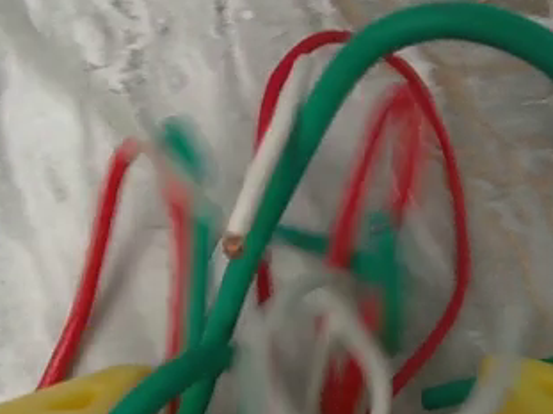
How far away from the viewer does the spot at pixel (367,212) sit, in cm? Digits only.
11.4
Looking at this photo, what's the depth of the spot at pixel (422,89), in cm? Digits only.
11.7
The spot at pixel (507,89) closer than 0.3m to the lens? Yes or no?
yes
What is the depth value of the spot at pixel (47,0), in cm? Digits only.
12.4
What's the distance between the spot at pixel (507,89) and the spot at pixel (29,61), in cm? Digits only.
8.4
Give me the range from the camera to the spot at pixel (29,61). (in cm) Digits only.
12.3
